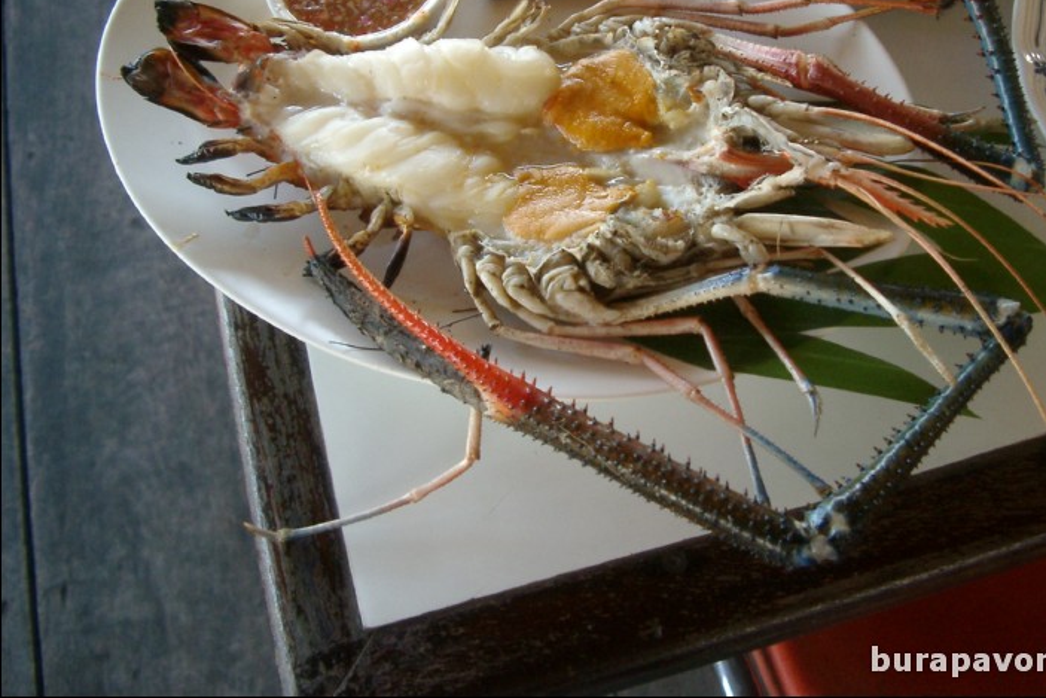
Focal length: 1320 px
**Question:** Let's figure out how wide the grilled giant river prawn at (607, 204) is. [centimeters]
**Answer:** 15.0 centimeters

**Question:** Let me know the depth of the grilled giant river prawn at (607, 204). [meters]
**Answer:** 0.448 meters

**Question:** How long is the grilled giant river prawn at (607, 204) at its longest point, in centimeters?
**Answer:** 31.7 centimeters

